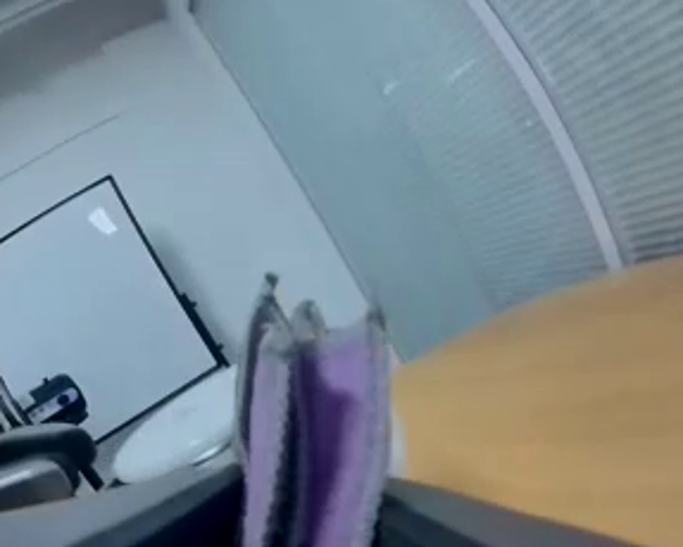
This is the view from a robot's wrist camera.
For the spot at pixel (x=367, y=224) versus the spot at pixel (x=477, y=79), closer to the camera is the spot at pixel (x=477, y=79).
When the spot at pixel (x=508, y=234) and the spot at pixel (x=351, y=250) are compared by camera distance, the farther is the spot at pixel (x=351, y=250).
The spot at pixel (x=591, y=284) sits 25.4 inches from the camera.
